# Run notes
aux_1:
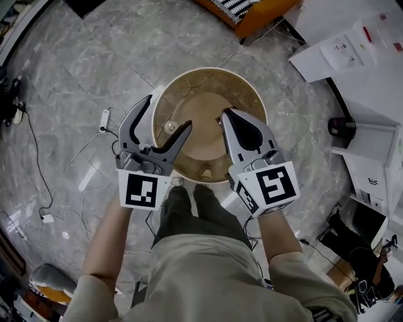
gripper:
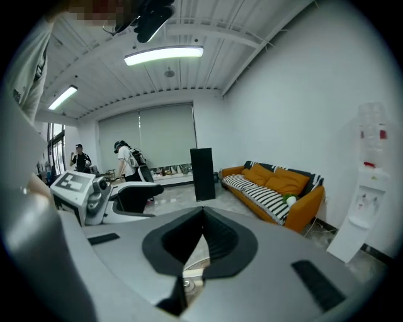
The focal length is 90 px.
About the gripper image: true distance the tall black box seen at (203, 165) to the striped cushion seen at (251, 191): 0.95 meters.
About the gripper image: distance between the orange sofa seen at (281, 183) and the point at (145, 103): 3.81 meters.
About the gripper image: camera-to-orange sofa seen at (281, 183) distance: 1.07 meters.
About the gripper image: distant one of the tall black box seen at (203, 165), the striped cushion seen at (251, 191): The tall black box.
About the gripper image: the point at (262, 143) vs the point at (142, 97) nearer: The point at (262, 143).
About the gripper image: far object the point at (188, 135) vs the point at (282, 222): The point at (188, 135).
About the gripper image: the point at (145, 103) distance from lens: 2.45 meters.
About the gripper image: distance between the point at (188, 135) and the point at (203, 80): 1.72 meters.
